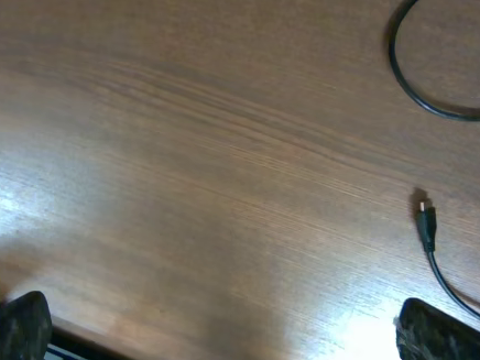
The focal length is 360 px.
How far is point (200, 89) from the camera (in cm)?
37.7
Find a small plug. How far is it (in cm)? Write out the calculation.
Position in the image: (426, 224)
Endpoints: (426, 199), (426, 252)
Apparent span = 252 - 199 = 53 px
Physical span: about 5.2 cm
Depth = focal length * physical span / apparent span = 360 * 5.2 / 53 = 35.3 cm
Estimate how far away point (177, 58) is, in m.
0.38
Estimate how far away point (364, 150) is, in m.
0.35
